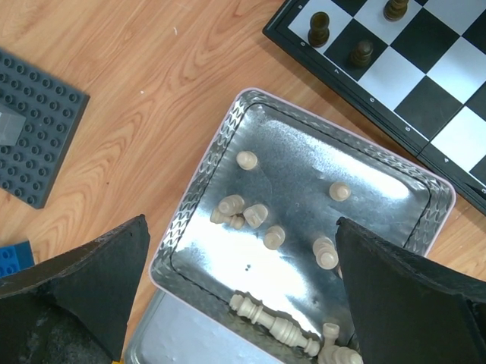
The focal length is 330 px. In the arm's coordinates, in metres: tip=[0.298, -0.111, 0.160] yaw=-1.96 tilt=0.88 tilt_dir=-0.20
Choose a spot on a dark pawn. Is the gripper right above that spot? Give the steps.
Dark pawn: at (318, 32)
Spot straight below the gripper: (277, 199)
Offset right in the picture ≈ 0.033 m
Offset up in the picture ≈ 0.126 m
Picture right, in the arm's axes = (cos(yaw), sin(yaw)) = (cos(-1.96), sin(-1.96)) = (-0.379, -0.925)
Picture up, in the arm's axes = (-sin(yaw), cos(yaw)) = (0.925, -0.379)
Move = offset right * picture right + offset up * picture up = 0.033 * (-0.379, -0.925) + 0.126 * (0.925, -0.379) = (0.104, -0.078) m
New position = tip + move = (0.298, -0.111) + (0.104, -0.078) = (0.402, -0.189) m
Length of the move = sqrt(0.104^2 + (-0.078)^2) = 0.130 m
Lined up (within 0.02 m)? 0.130 >= 0.02, so no
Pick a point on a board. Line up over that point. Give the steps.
Board: at (455, 87)
Spot straight below the gripper: (277, 199)
Offset right in the picture ≈ 0.133 m
Offset up in the picture ≈ 0.088 m
Picture right, in the arm's axes = (cos(yaw), sin(yaw)) = (cos(-1.96), sin(-1.96)) = (-0.379, -0.925)
Picture up, in the arm's axes = (-sin(yaw), cos(yaw)) = (0.925, -0.379)
Move = offset right * picture right + offset up * picture up = 0.133 * (-0.379, -0.925) + 0.088 * (0.925, -0.379) = (0.031, -0.156) m
New position = tip + move = (0.298, -0.111) + (0.031, -0.156) = (0.329, -0.267) m
Length of the move = sqrt(0.031^2 + (-0.156)^2) = 0.159 m
Lined up to begin with (within 0.02 m)? 0.159 >= 0.02, so no
